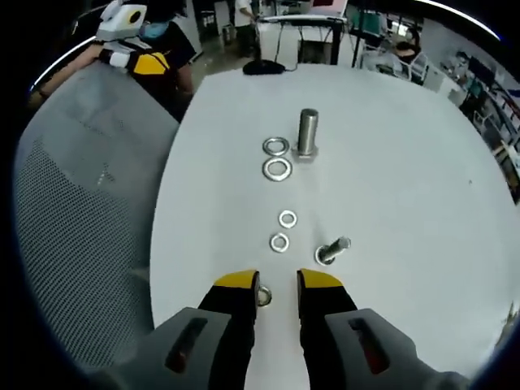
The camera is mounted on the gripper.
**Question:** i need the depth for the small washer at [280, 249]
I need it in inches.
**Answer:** approx. 6.2in

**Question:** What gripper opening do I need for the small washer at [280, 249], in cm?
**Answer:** approx. 1.9cm

